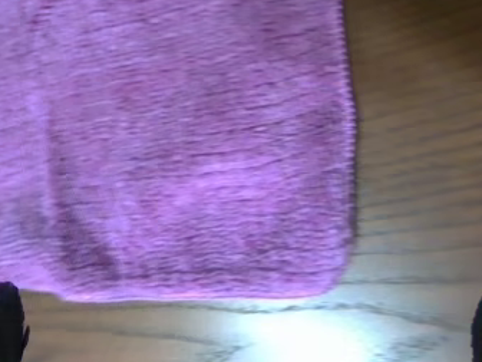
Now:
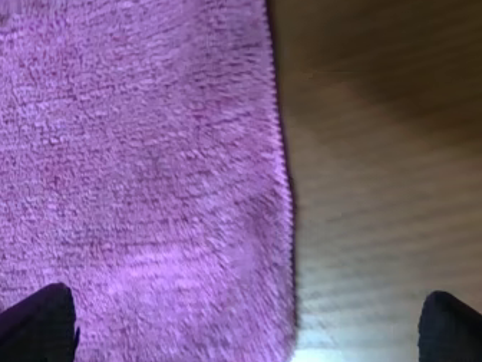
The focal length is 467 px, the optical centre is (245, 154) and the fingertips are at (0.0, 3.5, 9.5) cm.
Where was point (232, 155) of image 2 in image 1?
[298, 69]
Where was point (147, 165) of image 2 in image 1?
[215, 81]
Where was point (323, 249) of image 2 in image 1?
[383, 158]
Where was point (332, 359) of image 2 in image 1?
[387, 264]
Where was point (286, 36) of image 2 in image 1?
out of view
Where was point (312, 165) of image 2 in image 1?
[373, 78]
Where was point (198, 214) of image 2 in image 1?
[264, 124]
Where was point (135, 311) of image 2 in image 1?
[200, 220]
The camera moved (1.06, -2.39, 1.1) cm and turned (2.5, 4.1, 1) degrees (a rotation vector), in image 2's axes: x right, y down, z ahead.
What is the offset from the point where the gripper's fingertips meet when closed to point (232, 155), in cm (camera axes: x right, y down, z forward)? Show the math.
Same point in image 1: (298, 69)
Lens distortion: small
With the camera's turn undone = (298, 69) rotated by (-2.5, -4.1, -1) degrees = (263, 90)
Disparity in y = 90 - 155 = -65 px
Pixels from centre = 90 - 154 = -64 px
Depth = (focal length × move down - pixels from centre × move ahead) / disparity = (467 × (-2.39) - (-64) × 1.1) / (-65) = (-1116.13 - (-70.4)) / (-65) = -1045.73 / (-65) = 16.1 cm
Right of the camera = (x - centre x) × depth / focal length = (232 - 245) × 16.1 / 467 = -0.4 cm
Down from the camera = (y - centre y) × depth / focal length = (155 - 154) × 16.1 / 467 = 0.0 cm
Offset = (right, down, depth) - fingertips = (-0.4, 0.0, 16.1) - (0.0, 3.5, 9.5) = (-0.4, -3.5, 6.6) cm
Between the fingers? no
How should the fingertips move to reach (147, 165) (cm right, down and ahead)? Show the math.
Same point in image 1: (215, 81)
Lens distortion: small
With the camera's turn undone = (215, 81) rotated by (-2.5, -4.1, -1) degrees = (180, 102)
Disparity in y = 102 - 165 = -63 px
Pixels from centre = 102 - 154 = -52 px
Depth = (focal length × move down - pixels from centre × move ahead) / disparity = (467 × (-2.39) - (-52) × 1.1) / (-63) = (-1116.13 - (-57.2)) / (-63) = -1058.93 / (-63) = 16.8 cm
Right of the camera = (x - centre x) × depth / focal length = (147 - 245) × 16.8 / 467 = -3.5 cm
Down from the camera = (y - centre y) × depth / focal length = (165 - 154) × 16.8 / 467 = 0.4 cm
Offset = (right, down, depth) - fingertips = (-3.5, 0.4, 16.8) - (0.0, 3.5, 9.5) = (-3.5, -3.1, 7.3) cm
Between the fingers? no
